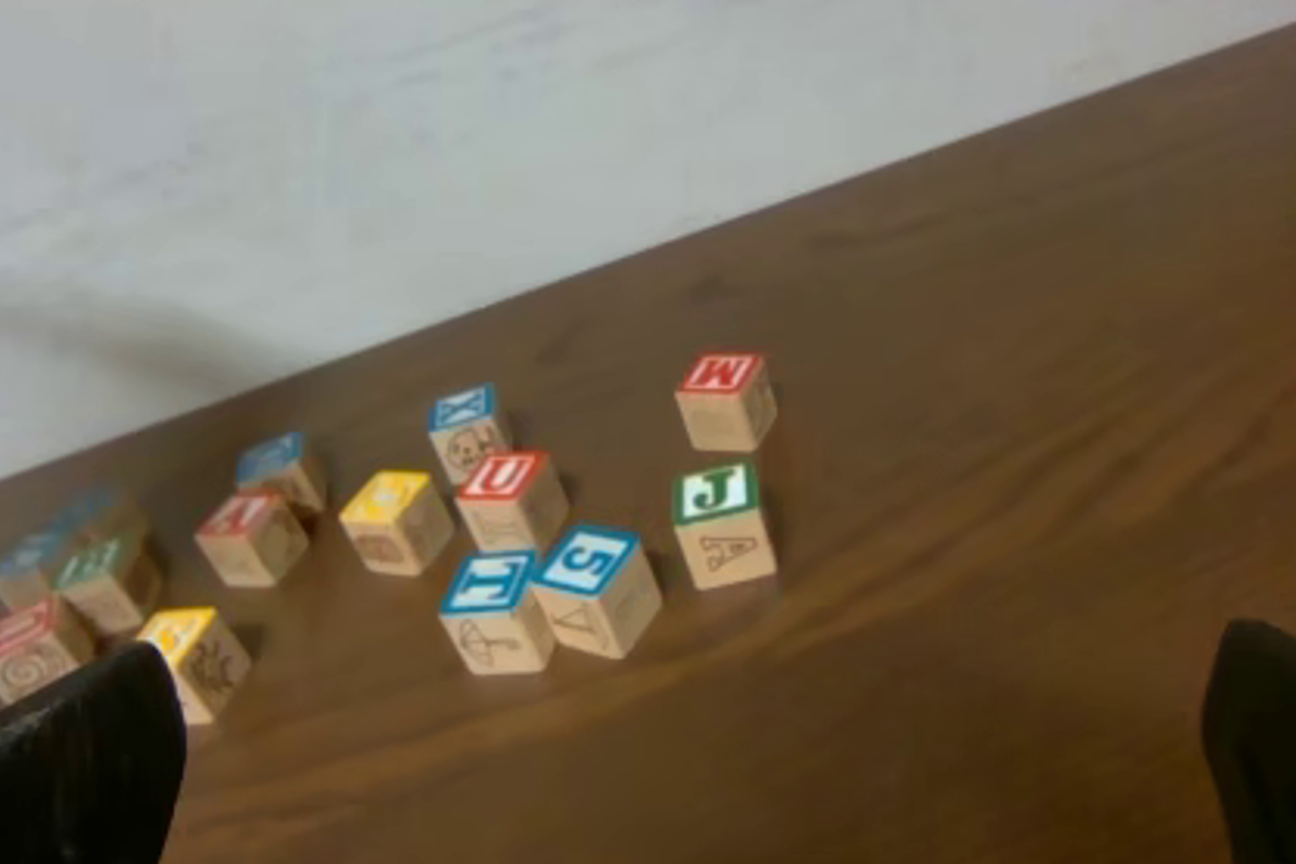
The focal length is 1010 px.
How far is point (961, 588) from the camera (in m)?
0.323
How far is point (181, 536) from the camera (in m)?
0.494
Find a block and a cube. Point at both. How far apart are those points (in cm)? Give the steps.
Block: pixel (716, 508), depth ≈ 34.5 cm
Cube: pixel (728, 405), depth ≈ 41.0 cm
Difference across the image ≈ 3.3 cm
Depth difference = 41.0 − 34.5 = 6.5 cm
Straight-line distance = √(difference across the image² + depth difference²) = √(3.3² + 6.5²) = 7.3 cm
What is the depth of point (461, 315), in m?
0.621
